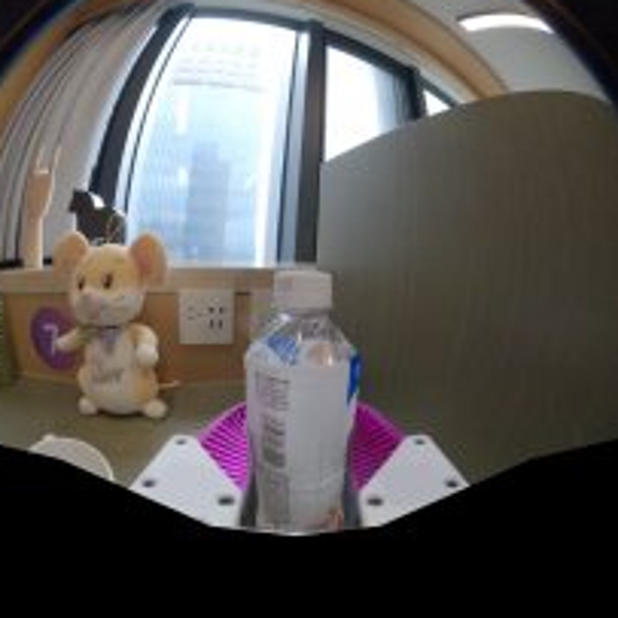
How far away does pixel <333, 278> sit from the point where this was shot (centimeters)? 41.8 centimeters
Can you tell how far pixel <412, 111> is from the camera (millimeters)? 1237 millimeters
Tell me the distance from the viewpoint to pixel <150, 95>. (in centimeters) 66.3 centimeters
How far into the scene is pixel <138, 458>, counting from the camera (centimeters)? 22.0 centimeters
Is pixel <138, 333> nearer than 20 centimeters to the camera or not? No
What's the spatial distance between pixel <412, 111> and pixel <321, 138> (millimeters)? 861 millimeters
